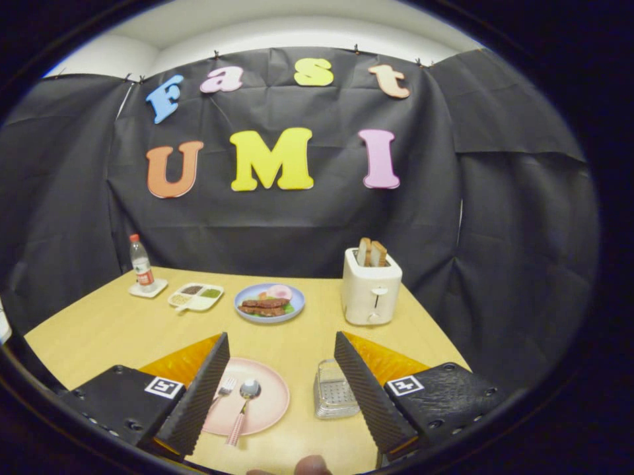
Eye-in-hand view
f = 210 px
Please tell me whether the white toaster near (370, 290) or the point at (284, 125) is farther from the camera.
(a) the white toaster near (370, 290) (b) the point at (284, 125)
b
Depth of the white divided tray near (196, 297) from the viewer?
(a) 336 mm (b) 209 mm (c) 541 mm
c
Give the range difference of the point at (137, 244) relative to the fork near (224, 390).
(a) 484 mm (b) 231 mm
b
